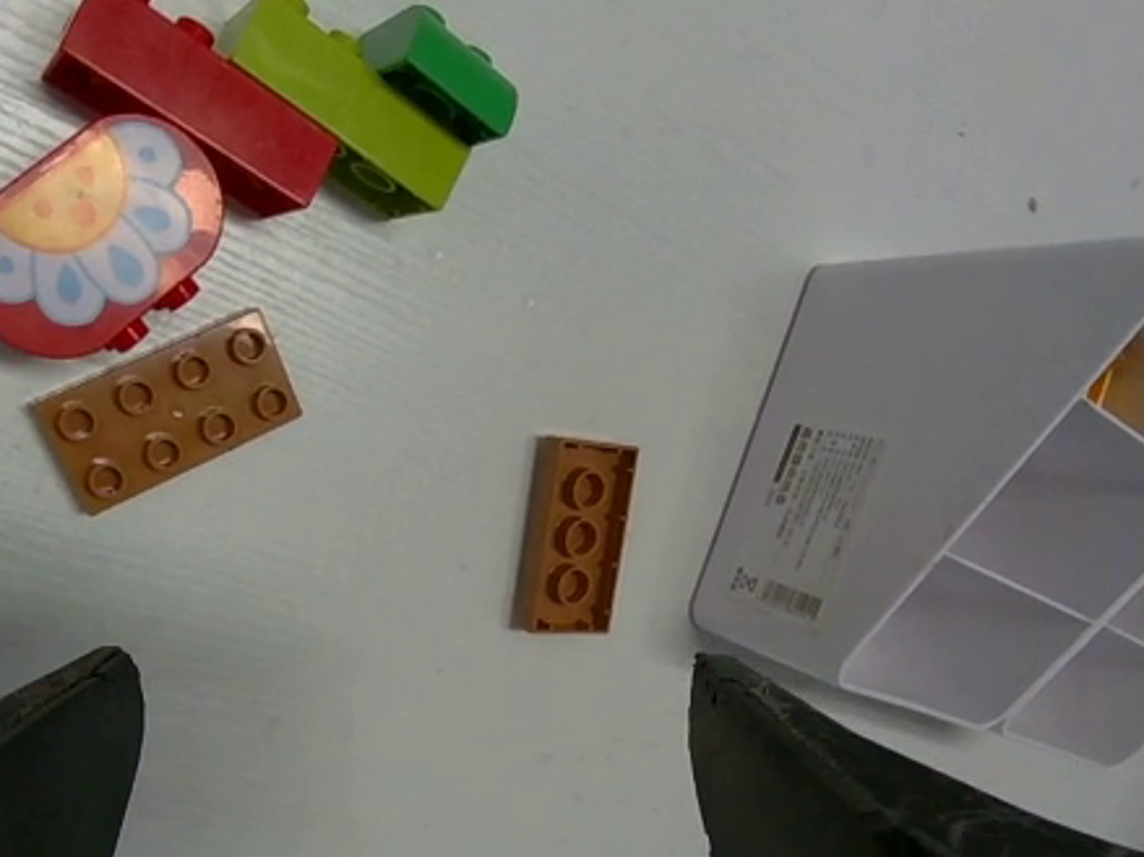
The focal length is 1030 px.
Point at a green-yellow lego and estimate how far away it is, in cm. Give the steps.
Location: (400, 162)
Edge pixels: (243, 8), (444, 205)
Apparent size = √((444 - 243)² + (205 - 8)²) = 281 px
True size ≈ 6.6 cm
Distance = focal length × true size / apparent size = 1030 × 6.6 / 281 = 24.2 cm
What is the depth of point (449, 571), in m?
0.33
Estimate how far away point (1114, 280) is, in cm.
27.4
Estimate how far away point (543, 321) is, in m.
0.32
